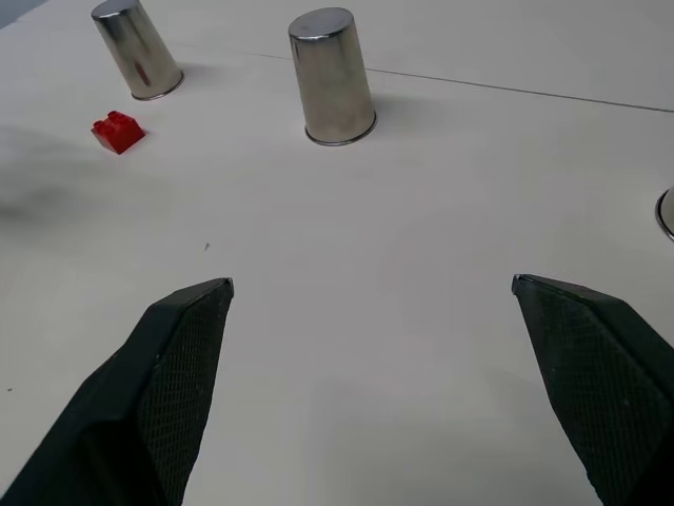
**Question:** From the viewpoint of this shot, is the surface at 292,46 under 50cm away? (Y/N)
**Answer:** Y

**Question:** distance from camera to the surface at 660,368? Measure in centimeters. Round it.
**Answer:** It's 6cm away.

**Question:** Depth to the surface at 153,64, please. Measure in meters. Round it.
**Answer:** Close to 0.40m.

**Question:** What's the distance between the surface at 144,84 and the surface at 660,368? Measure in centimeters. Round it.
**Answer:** Roughly 45cm.

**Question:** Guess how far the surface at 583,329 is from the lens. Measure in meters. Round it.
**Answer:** Estimated at 0.07m.

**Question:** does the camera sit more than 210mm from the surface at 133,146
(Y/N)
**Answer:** Y

